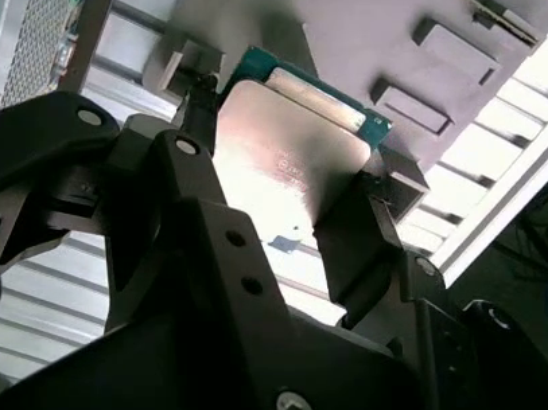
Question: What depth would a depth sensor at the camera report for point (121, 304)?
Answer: Roughly 9.7 centimeters.

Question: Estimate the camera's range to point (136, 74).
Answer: Close to 35.9 centimeters.

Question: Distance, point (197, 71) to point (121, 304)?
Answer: ~26.8 centimeters

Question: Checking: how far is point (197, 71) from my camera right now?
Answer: 34.2 centimeters or so.

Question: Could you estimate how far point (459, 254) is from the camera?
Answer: Depth: 46.9 centimeters.

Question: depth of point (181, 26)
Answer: It's 33.8 centimeters away.

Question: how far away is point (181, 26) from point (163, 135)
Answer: About 25.5 centimeters.

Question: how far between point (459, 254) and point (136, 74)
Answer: It's about 30.5 centimeters.

